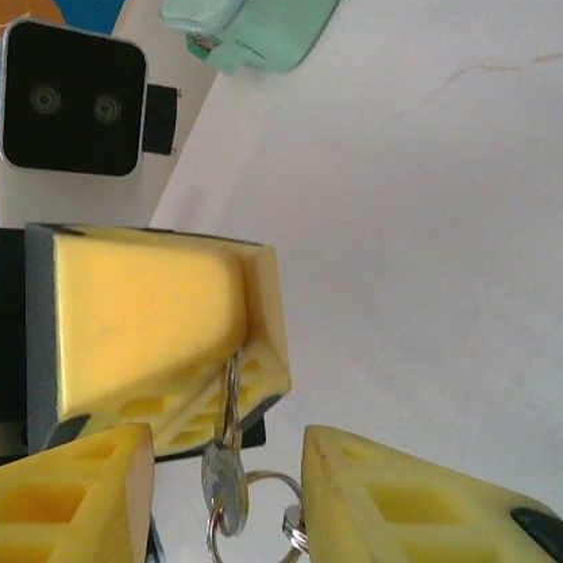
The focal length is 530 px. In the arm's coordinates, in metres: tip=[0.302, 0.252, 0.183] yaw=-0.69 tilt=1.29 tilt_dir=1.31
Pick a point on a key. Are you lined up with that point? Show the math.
Key: pixel (223, 477)
Spot straight below the gripper: right of the picture
Error right in the picture ≈ -0.007 m
Error up in the picture ≈ -0.002 m
Picture right, in the arm's axes = (cos(yaw), sin(yaw)) = (cos(-0.69), sin(-0.69)) = (0.771, -0.637)
Picture up, in the arm's axes = (-sin(yaw), cos(yaw)) = (0.637, 0.771)
Move = error right * picture right + error up * picture up = -0.007 * (0.771, -0.637) + (-0.002) * (0.637, 0.771) = (-0.007, 0.003) m
New position = tip + move = (0.302, 0.252) + (-0.007, 0.003) = (0.295, 0.255) m
Distance to move = sqrt((-0.007)^2 + 0.003^2) = 0.008 m
Lined up (within 0.02 m)? 0.008 < 0.02, so yes
